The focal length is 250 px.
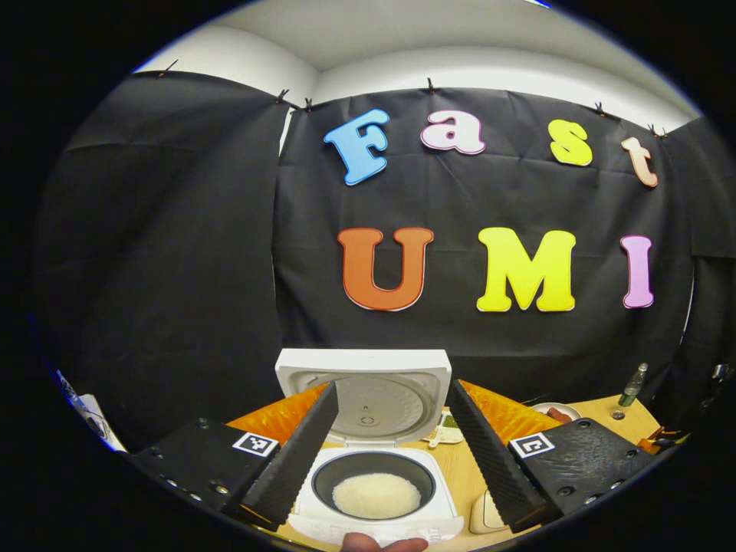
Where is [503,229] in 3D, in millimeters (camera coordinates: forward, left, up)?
(641, -401, 162)

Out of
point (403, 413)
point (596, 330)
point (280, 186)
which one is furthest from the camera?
point (280, 186)

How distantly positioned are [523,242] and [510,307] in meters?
0.229

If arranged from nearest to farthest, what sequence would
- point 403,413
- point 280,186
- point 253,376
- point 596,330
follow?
1. point 403,413
2. point 596,330
3. point 253,376
4. point 280,186

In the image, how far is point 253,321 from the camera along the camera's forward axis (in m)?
0.780

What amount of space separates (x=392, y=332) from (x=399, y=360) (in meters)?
0.503

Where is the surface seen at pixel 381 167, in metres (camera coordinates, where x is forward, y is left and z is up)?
(0.756, -0.034, 0.418)

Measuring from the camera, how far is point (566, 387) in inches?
21.39

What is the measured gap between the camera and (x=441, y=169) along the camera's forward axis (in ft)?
2.290

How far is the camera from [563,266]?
57.0 centimetres

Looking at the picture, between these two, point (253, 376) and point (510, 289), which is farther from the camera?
point (253, 376)

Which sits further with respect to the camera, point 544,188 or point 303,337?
point 303,337

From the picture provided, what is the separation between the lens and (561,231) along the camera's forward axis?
0.568 meters

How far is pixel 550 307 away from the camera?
1.938 ft

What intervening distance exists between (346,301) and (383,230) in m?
0.290

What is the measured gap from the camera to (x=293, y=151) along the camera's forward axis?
835 mm

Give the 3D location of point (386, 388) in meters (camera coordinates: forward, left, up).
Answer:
(0.280, -0.019, -0.161)

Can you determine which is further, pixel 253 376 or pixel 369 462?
pixel 253 376

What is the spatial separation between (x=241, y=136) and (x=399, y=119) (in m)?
0.586

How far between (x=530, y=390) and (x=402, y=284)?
23.89 inches

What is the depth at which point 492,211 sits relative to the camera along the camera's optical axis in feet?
2.136

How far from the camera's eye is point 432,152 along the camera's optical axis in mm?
701

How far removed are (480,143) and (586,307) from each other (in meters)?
0.704
